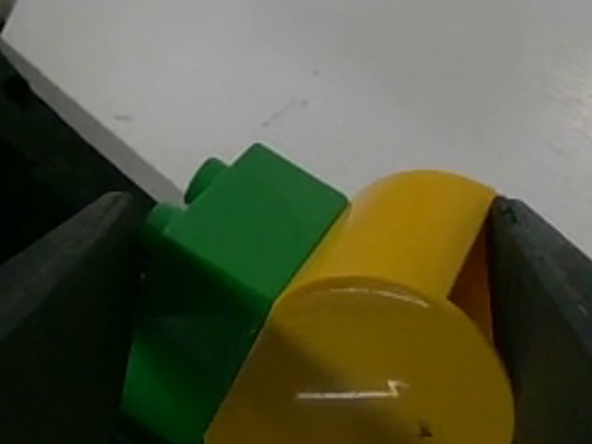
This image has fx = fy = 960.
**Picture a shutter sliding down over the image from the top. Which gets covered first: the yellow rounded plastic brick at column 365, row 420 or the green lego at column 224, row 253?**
the green lego

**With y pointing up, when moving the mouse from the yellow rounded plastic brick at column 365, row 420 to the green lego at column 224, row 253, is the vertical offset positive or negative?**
positive

